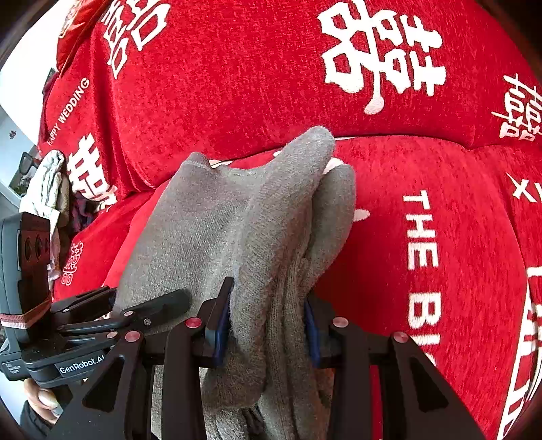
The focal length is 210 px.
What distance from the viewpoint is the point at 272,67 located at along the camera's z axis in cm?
21.5

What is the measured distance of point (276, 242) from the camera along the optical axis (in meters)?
0.104

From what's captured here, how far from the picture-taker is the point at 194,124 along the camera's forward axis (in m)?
0.308

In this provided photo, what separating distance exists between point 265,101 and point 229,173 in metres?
0.128

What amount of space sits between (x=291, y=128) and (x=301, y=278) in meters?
0.266

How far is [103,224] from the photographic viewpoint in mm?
499

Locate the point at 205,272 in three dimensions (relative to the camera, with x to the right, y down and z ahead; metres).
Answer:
(-0.044, 0.030, 0.144)

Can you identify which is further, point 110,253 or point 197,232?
point 110,253

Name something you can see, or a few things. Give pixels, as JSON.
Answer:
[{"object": "pale rag", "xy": [47, 182]}, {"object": "grey garment", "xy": [236, 237]}]

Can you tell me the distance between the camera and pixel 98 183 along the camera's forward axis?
1.699 feet

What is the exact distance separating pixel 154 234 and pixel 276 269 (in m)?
0.135

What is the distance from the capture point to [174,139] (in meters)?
0.342

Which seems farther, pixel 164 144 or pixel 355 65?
pixel 164 144

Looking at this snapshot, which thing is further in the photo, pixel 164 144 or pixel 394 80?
pixel 164 144

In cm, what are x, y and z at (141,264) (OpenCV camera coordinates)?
(-11.0, 2.9, 16.0)

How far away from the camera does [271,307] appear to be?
9.2cm

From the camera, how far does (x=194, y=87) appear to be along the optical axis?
0.255 m

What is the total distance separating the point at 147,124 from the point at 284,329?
1.375ft
